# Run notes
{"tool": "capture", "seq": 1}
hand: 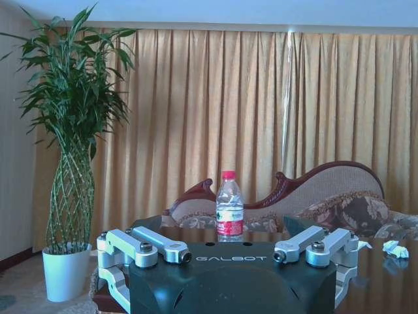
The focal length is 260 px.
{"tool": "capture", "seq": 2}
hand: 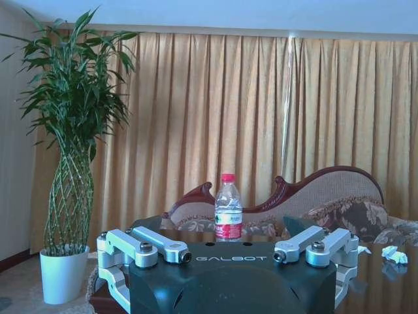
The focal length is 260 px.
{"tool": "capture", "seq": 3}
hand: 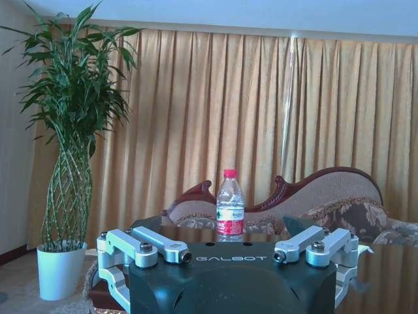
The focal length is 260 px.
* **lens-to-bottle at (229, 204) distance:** 59 cm
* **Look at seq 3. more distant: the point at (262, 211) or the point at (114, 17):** the point at (114, 17)
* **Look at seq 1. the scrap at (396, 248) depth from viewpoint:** 67 cm
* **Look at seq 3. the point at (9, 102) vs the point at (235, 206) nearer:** the point at (235, 206)
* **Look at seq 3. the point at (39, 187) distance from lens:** 257 cm
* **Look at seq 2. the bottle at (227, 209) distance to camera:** 59 cm
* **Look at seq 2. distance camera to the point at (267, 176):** 252 cm
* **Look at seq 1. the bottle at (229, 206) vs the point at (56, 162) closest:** the bottle at (229, 206)
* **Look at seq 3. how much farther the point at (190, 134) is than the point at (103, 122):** 64 cm
